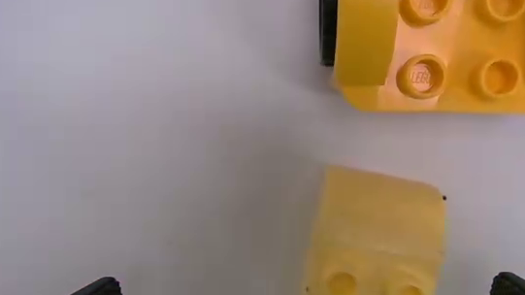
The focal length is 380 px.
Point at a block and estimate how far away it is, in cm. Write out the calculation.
Location: (376, 254)
Endpoints: (306, 258), (435, 286)
Span in pixels = √((435 − 306)² + (286 − 258)²) = 132 px
True span ≈ 3.1 cm
Distance = focal length × true span ÷ span in pixels = 380 × 3.1 ÷ 132 = 8.9 cm
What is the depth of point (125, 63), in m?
0.103
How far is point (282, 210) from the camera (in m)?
0.109
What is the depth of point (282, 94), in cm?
10.4
